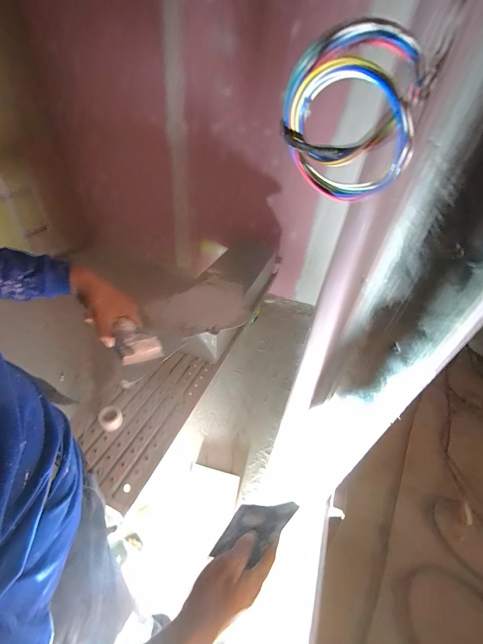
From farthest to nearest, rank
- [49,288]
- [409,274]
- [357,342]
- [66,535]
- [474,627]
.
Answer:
[474,627], [49,288], [66,535], [357,342], [409,274]

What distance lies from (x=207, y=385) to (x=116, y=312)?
85.1 centimetres

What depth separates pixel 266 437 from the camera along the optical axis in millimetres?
1386

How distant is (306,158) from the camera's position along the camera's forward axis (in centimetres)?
28.6

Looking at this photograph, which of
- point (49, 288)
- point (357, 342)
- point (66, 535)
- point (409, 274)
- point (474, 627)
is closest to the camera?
point (409, 274)

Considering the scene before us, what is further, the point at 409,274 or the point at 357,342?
the point at 357,342

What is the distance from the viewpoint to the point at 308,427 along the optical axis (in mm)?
1394

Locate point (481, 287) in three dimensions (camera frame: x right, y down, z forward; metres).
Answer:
(0.195, -0.029, 0.211)

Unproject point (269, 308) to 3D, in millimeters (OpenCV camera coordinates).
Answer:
(245, -118, 2296)

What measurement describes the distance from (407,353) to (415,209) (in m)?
0.144

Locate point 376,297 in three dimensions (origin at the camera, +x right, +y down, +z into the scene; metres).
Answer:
(0.129, -0.023, 0.248)

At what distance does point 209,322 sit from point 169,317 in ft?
0.588

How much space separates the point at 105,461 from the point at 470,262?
1067 millimetres

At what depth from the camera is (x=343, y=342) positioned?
0.977ft

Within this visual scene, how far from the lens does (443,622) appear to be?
109.1 centimetres

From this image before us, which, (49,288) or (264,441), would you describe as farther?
(264,441)

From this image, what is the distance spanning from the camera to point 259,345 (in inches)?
75.48

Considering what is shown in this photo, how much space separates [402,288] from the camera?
0.763 ft

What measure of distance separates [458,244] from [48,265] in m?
0.503

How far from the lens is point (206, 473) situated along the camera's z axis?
46.87 inches

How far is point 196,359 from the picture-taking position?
1.289 metres

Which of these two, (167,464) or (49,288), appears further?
(167,464)

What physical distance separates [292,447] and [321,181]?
1.330m
